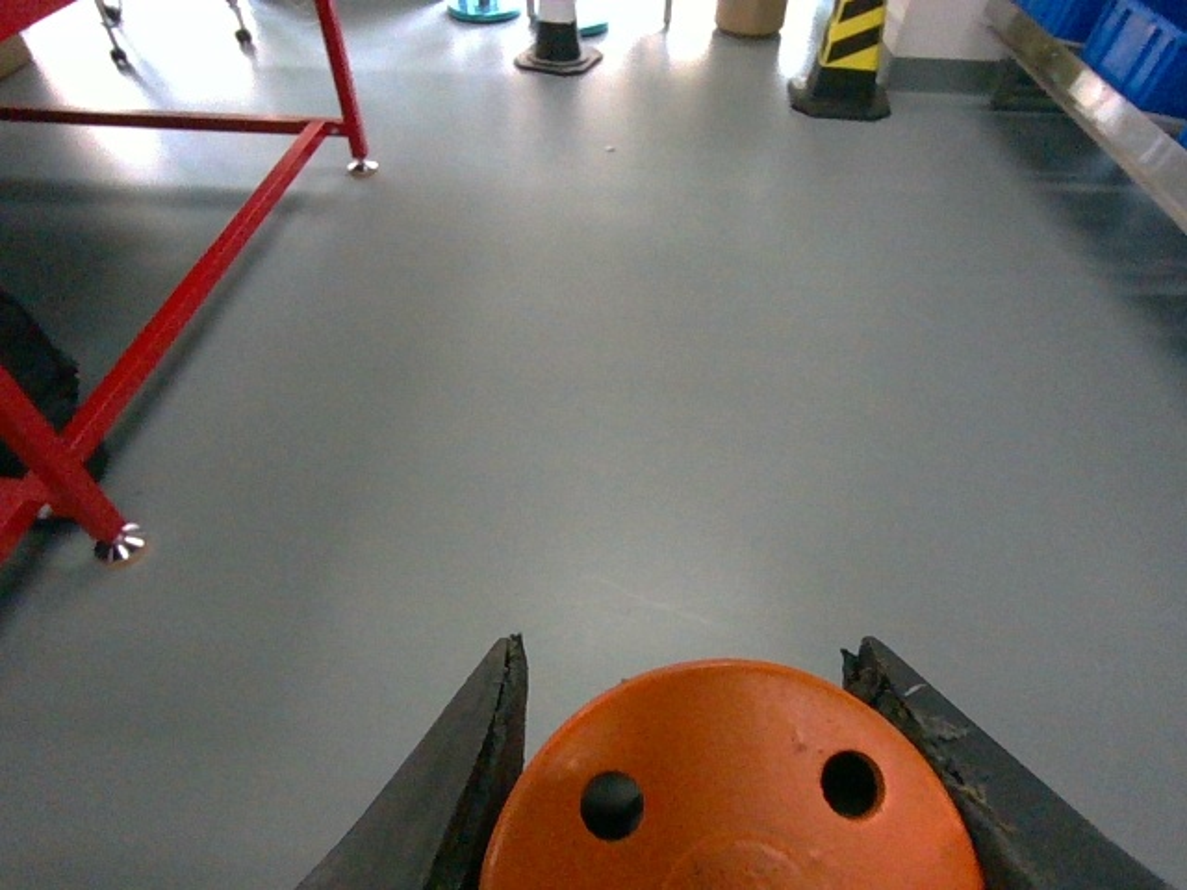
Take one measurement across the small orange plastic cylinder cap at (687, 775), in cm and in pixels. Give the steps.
Actual size: about 3.9 cm
Edges: (523, 775), (933, 775)
Size in the image = 933 - 523 = 410 px
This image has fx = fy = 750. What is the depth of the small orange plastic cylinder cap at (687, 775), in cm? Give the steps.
Distance from the camera = focal length * actual size / size in the image = 750 * 3.9 / 410 = 7.1 cm
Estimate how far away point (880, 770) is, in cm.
7.4
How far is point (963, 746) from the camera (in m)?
0.070
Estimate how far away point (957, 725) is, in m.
0.069
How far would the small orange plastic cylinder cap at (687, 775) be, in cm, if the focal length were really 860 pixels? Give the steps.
Distance from the camera = focal length * actual size / size in the image = 860 * 3.9 / 410 = 8.2 cm
